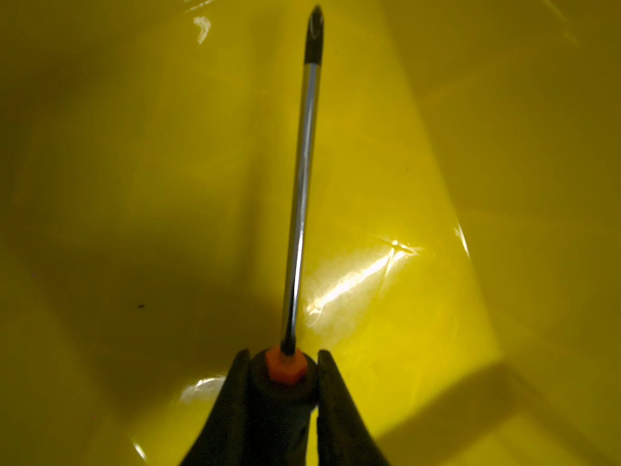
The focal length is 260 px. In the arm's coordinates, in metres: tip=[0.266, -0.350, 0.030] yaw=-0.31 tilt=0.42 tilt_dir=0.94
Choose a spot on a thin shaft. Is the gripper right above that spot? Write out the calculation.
Thin shaft: at (315, 31)
Spot straight below the gripper: (286, 373)
Error right in the image ≈ 0.007 m
Error up in the image ≈ 0.104 m
Image right, in the arm's axes = (cos(yaw), sin(yaw)) = (cos(-0.31), sin(-0.31)) = (0.952, -0.305)
Image up, in the arm's axes = (-sin(yaw), cos(yaw)) = (0.305, 0.952)
Move = error right · image right + error up · image up = 0.007 · (0.952, -0.305) + 0.104 · (0.305, 0.952) = (0.038, 0.097) m
Goal = tip + move = (0.266, -0.350) + (0.038, 0.097) = (0.304, -0.253) m
Length of the move = √(0.038² + 0.097²) = 0.104 m
Lined up (within 0.02 m)? 0.104 ≥ 0.02, so no
